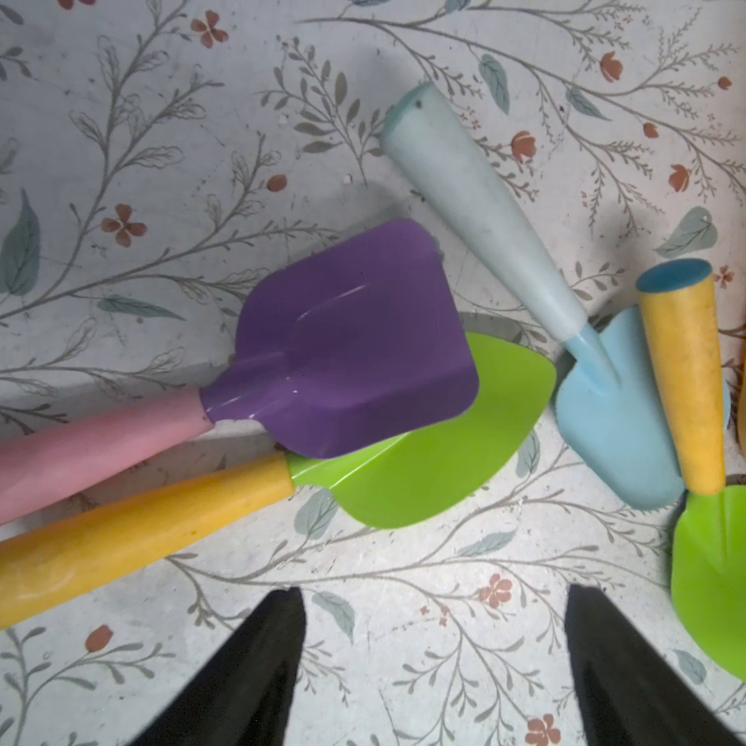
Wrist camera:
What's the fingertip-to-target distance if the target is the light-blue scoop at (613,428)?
About 5.3 in.

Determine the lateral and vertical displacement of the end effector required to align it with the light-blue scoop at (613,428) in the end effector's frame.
Right: 3.4 in, down: 0.8 in.

